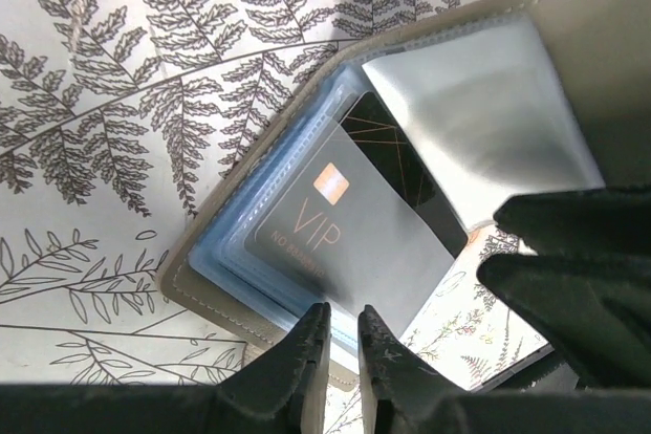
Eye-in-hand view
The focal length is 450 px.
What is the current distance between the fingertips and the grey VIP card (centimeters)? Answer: 2.7
